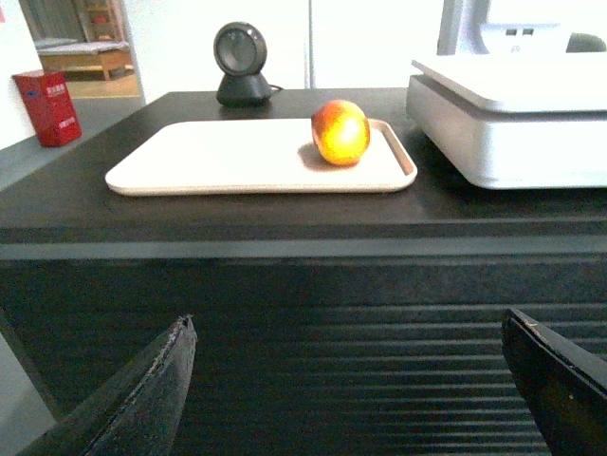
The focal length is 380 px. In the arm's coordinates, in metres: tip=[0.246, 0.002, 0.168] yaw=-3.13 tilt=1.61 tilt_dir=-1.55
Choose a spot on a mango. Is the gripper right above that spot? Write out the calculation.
Mango: pixel (340, 132)
Going straight down, the gripper lands: below the picture
Gap right in the picture ≈ 0.020 m
Gap up in the picture ≈ 0.307 m
Picture right, in the arm's axes = (cos(yaw), sin(yaw)) = (cos(-3.13), sin(-3.13)) = (-1.000, -0.012)
Picture up, in the arm's axes = (-sin(yaw), cos(yaw)) = (0.012, -1.000)
Move = gap right × picture right + gap up × picture up = 0.020 × (-1.000, -0.012) + 0.307 × (0.012, -1.000) = (-0.016, -0.307) m
Goal = tip + move = (0.246, 0.002) + (-0.016, -0.307) = (0.230, -0.305) m
Length of the move = √((-0.016)² + (-0.307)²) = 0.307 m
Lined up (within 0.02 m)? 0.307 ≥ 0.02, so no
